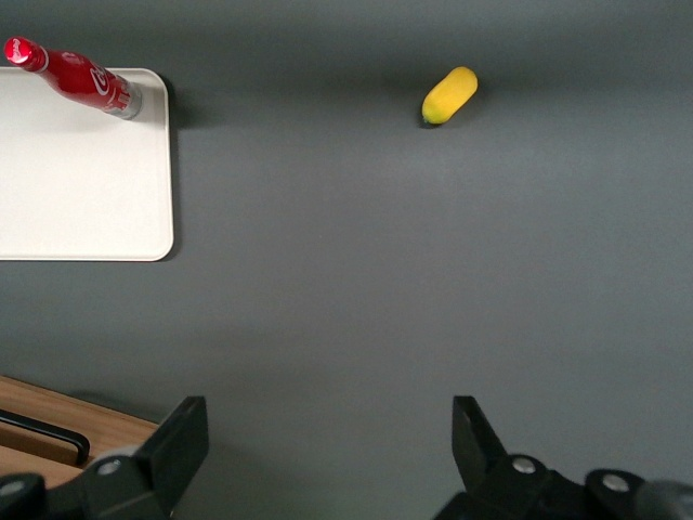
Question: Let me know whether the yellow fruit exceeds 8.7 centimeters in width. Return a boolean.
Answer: false

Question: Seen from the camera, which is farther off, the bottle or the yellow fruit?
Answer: The yellow fruit.

